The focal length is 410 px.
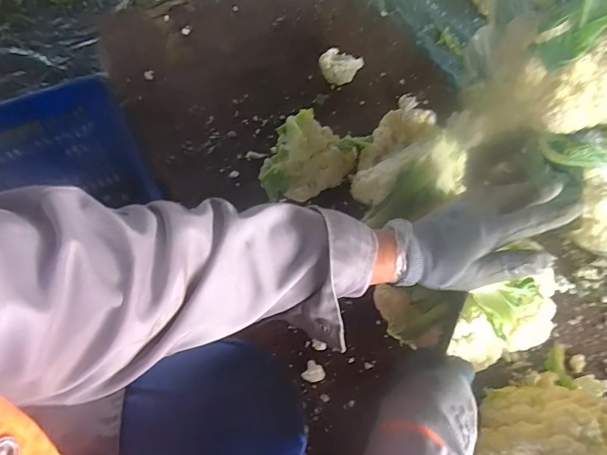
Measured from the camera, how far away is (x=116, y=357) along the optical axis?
252 mm

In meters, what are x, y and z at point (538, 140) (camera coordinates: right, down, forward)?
(0.285, -0.106, 0.504)

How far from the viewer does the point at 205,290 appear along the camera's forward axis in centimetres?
29.6

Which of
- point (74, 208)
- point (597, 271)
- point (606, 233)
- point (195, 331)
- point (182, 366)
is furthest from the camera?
point (597, 271)

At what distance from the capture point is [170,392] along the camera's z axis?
37.6cm

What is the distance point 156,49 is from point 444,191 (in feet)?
1.781

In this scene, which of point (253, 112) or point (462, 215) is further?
point (253, 112)

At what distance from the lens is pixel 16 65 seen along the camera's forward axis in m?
1.104

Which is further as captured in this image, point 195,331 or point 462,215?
point 462,215

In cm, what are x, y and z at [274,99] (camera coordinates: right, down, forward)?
(-4.7, -20.8, 67.5)

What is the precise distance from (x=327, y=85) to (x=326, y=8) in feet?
0.597

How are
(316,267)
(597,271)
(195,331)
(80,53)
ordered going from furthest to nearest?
1. (80,53)
2. (597,271)
3. (316,267)
4. (195,331)

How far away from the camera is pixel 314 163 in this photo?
569 mm

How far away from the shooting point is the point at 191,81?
69.5 centimetres

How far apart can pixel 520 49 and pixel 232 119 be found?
40.8 centimetres

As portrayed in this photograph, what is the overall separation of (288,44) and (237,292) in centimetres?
56.6

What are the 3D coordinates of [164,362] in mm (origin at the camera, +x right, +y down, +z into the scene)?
(-133, 130, 397)

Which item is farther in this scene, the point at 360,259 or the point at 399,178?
the point at 399,178

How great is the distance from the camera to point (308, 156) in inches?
22.28

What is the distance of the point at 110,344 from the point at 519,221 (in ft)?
1.143

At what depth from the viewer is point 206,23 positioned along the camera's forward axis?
2.425 ft

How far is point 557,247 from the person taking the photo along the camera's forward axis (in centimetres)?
57.8

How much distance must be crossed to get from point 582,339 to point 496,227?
0.269 m
